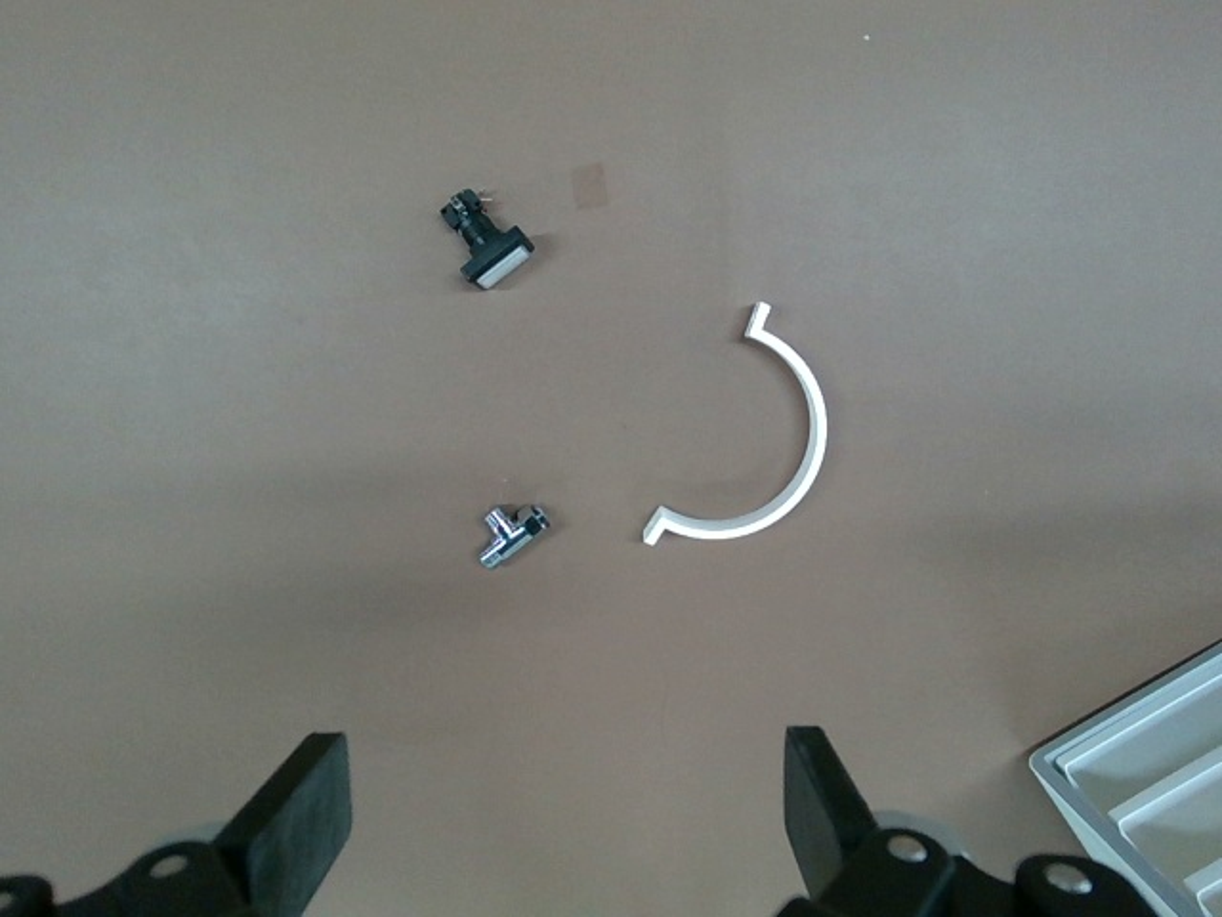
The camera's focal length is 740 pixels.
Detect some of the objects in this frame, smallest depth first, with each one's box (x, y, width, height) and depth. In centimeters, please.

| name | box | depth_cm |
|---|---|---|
| silver metal tee fitting | [479, 506, 71, 63] | 55.4 |
| gray compartment tray | [1031, 644, 191, 273] | 56.4 |

